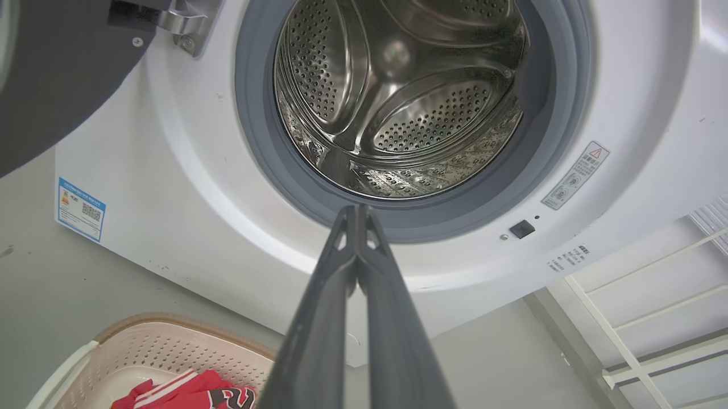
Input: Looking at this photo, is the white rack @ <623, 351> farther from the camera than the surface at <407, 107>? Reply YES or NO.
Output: YES
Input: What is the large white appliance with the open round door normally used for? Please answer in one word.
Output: Laundry
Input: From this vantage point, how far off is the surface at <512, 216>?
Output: From the lens, the surface at <512, 216> is about 34.0 cm away.
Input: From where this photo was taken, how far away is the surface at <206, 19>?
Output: The z-distance from the camera to the surface at <206, 19> is 24.5 cm.
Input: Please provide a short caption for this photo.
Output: Gripper facing an open washing machine
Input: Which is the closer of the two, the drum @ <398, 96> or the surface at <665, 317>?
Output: The drum @ <398, 96> and the surface at <665, 317> differ in depth, and the closer of them is the drum @ <398, 96>.
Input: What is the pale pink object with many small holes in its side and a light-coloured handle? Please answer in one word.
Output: Basket
